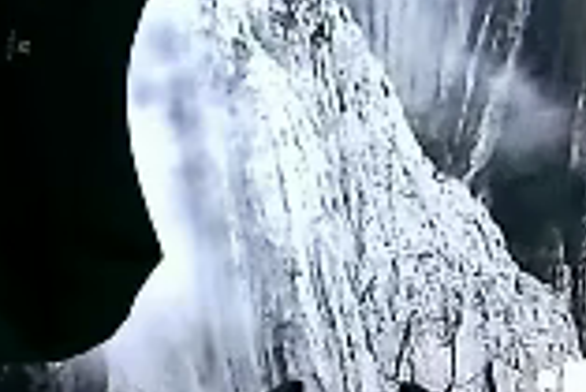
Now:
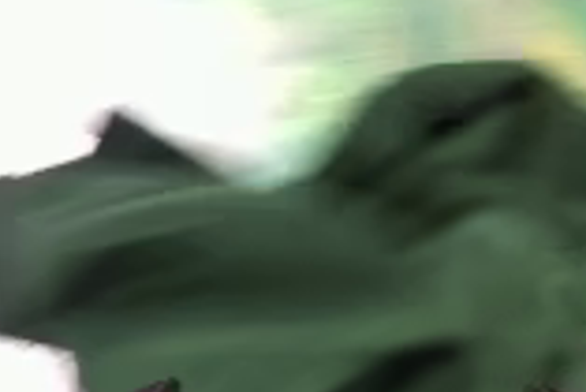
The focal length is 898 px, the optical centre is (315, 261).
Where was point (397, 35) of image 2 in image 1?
out of view
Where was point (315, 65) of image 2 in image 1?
out of view
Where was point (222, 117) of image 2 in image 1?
out of view
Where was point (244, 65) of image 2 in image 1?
out of view
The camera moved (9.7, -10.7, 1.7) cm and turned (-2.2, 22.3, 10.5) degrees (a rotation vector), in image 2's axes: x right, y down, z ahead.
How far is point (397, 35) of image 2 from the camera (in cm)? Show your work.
Same point in image 1: out of view, so can't triangulate
Depth ≈ 37.1 cm
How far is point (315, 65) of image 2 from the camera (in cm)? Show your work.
Same point in image 1: out of view, so can't triangulate
Depth ≈ 35.8 cm
